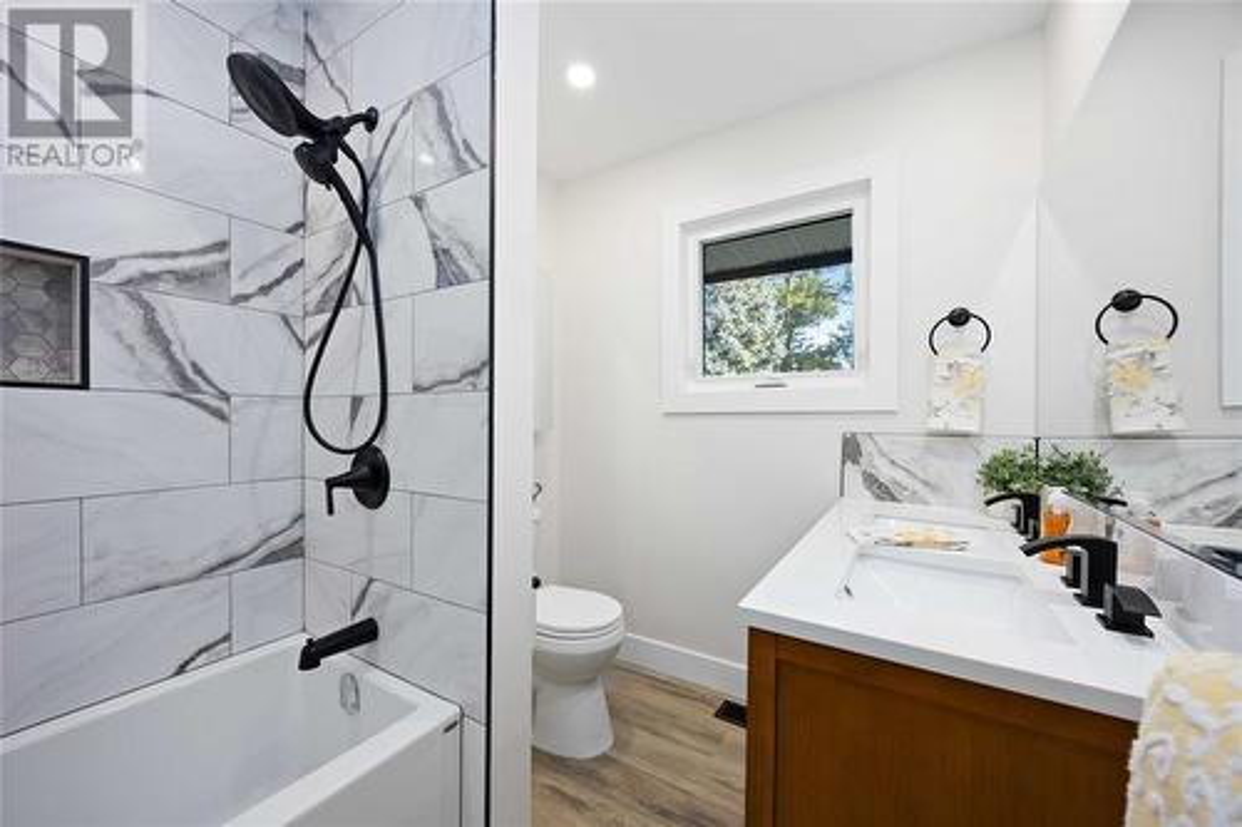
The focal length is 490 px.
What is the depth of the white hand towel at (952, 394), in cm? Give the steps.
Endpoints: (955, 354), (955, 434)
Actual size ≈ 27.5 cm
Size in the image = 434 − 354 = 80 px
Depth = focal length × actual size ÷ size in the image = 490 × 27.5 ÷ 80 = 168.4 cm
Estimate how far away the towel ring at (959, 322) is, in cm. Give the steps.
Endpoints: (927, 333), (992, 333)
Actual size ≈ 22.6 cm
Size in the image = 992 − 927 = 65 px
Depth = focal length × actual size ÷ size in the image = 490 × 22.6 ÷ 65 = 170.4 cm
